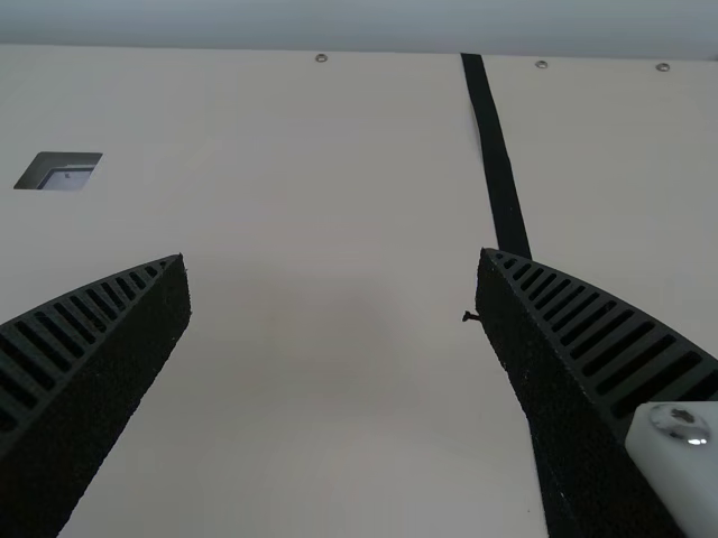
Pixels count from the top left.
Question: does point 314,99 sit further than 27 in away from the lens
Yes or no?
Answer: no

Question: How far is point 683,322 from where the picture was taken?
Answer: around 30.6 cm

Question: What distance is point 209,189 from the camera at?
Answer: around 38.4 cm

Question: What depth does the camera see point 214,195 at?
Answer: around 38.0 cm

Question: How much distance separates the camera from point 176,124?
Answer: around 43.9 cm

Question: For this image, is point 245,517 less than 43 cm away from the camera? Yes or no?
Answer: yes

